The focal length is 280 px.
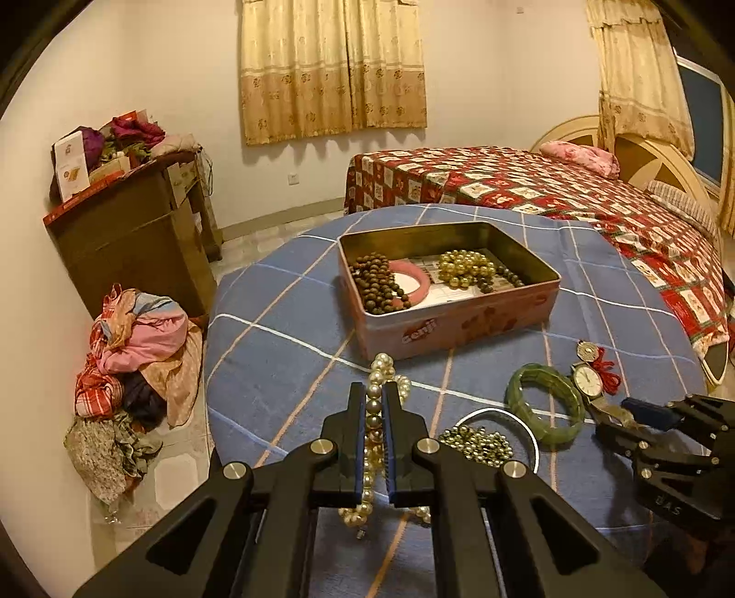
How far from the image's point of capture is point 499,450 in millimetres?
154

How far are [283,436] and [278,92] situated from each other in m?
2.257

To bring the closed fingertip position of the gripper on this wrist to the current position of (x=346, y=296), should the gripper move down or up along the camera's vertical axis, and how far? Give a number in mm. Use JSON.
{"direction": "up", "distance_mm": 57}

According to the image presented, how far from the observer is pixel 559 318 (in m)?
0.259

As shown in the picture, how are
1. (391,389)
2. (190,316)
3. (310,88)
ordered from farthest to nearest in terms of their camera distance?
(310,88) → (190,316) → (391,389)

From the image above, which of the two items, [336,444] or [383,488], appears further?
[383,488]

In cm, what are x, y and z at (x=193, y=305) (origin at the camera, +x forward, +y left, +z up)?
(106.2, 77.2, 5.3)

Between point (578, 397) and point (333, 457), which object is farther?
point (578, 397)

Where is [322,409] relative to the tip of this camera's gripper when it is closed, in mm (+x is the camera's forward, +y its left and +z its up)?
(60, 34, -30)

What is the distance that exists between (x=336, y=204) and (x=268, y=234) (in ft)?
2.139

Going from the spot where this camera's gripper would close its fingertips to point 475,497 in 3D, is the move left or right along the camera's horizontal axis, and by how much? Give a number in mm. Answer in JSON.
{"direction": "right", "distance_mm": 23}

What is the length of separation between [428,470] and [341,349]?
182mm

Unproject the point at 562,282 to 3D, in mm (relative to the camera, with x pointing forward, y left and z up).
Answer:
(310, -253, 46)

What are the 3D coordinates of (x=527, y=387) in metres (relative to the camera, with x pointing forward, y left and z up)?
(0.198, -0.126, -0.056)

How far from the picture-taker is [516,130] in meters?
2.162

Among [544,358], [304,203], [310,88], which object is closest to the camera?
[544,358]

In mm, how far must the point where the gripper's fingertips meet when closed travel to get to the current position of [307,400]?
83

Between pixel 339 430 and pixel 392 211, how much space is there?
45.9 cm

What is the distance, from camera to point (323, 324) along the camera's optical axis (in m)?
0.265

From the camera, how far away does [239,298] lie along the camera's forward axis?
0.975 ft

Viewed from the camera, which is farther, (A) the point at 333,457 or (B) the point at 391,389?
(B) the point at 391,389

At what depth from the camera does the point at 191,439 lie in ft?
2.568

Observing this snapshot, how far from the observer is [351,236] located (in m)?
0.315

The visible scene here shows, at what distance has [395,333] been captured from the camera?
0.212 m

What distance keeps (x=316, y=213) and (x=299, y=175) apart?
14.76 inches

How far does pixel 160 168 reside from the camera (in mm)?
694

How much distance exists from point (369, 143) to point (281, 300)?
233.0 cm
